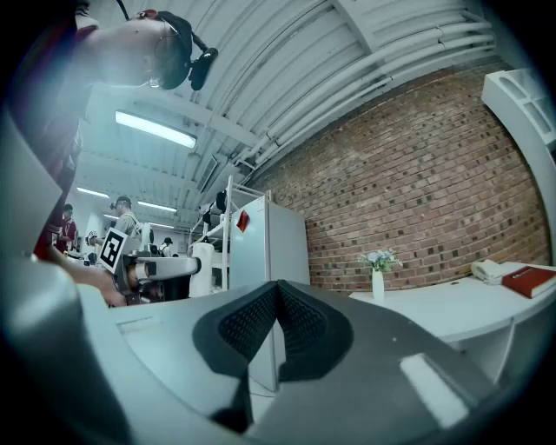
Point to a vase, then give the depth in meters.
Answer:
(377, 280), 0.662 meters

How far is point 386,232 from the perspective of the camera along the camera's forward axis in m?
0.812

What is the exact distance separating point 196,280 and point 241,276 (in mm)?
892

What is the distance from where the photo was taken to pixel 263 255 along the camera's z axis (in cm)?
83.6

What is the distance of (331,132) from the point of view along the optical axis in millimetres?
1284

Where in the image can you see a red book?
(528, 280)

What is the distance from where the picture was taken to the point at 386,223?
0.821 metres

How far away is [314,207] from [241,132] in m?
1.521

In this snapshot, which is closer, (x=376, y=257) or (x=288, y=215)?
(x=376, y=257)

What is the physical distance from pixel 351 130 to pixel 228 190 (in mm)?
1466

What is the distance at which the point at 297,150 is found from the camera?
5.412ft

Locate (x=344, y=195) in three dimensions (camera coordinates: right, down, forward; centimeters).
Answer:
(59.3, -23.4, 110.5)

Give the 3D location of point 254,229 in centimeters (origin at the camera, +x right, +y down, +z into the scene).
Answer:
(-18.2, 6.6, 95.4)

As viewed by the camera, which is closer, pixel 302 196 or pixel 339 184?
pixel 339 184

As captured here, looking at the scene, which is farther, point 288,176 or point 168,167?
point 168,167

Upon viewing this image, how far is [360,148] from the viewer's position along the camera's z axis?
1028 mm

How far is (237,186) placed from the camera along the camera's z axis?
1.522 meters

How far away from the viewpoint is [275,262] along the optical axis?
2.920 ft

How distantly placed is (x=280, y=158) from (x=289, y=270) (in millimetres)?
1645
